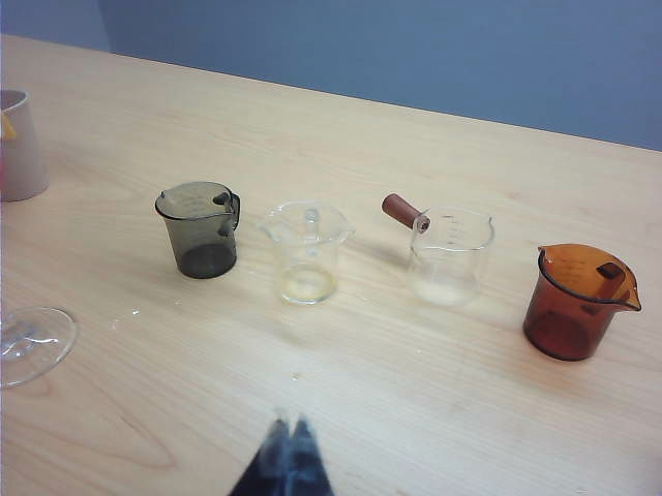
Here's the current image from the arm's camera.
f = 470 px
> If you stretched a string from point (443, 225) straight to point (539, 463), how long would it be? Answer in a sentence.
From point (443, 225) to point (539, 463) it is 18.9 centimeters.
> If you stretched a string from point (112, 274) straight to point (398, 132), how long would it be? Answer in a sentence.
From point (112, 274) to point (398, 132) it is 39.8 centimeters.
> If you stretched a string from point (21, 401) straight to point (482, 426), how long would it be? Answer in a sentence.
From point (21, 401) to point (482, 426) it is 28.6 centimeters.
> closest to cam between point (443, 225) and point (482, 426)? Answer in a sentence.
Between point (443, 225) and point (482, 426), the one closer to the camera is point (482, 426).
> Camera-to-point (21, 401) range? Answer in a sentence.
The distance from the camera to point (21, 401) comes out to 29.5 centimeters.
